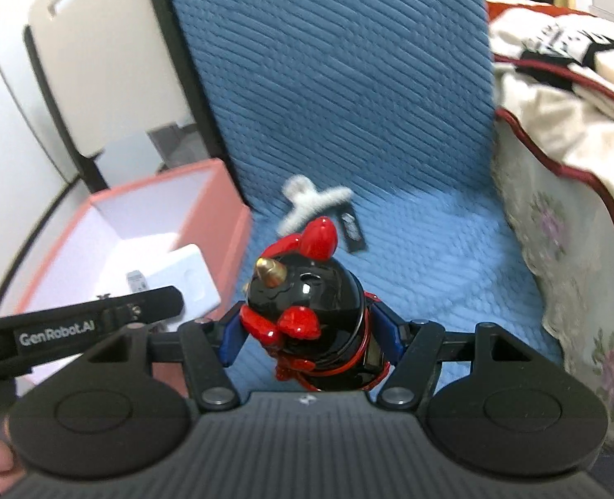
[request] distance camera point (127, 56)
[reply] 30 cm
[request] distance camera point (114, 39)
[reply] 28 cm
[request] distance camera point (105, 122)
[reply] 38 cm
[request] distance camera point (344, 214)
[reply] 41 cm
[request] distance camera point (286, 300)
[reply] 11 cm
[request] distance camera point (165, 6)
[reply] 25 cm
